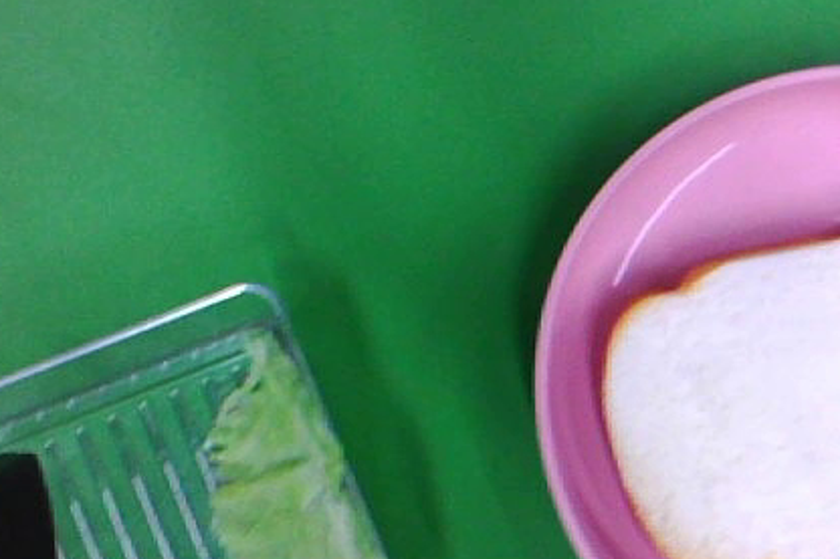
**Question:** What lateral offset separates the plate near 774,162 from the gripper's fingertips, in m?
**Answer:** 0.109 meters to the right.

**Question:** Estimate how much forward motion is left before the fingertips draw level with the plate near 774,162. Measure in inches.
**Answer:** 8.4 inches.

